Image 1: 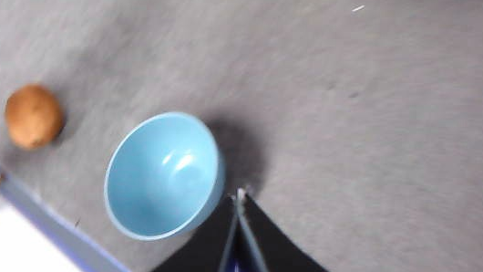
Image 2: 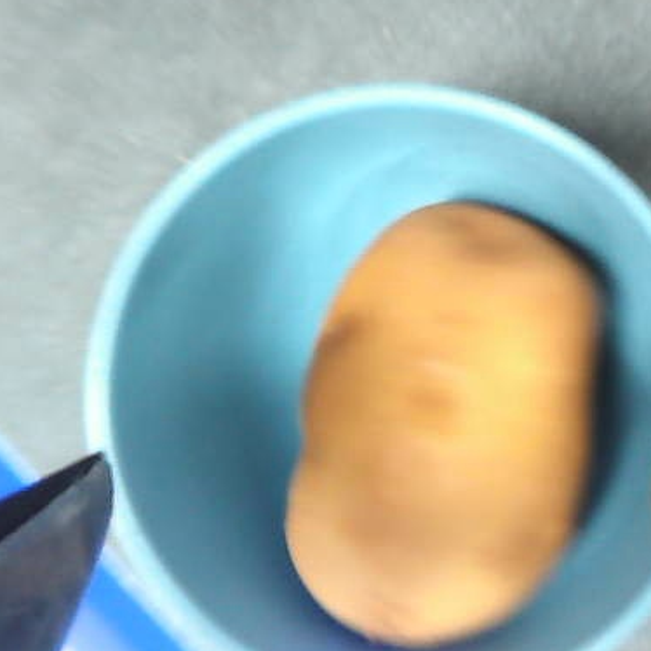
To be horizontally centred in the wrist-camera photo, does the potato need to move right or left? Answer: left
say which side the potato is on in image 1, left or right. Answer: left
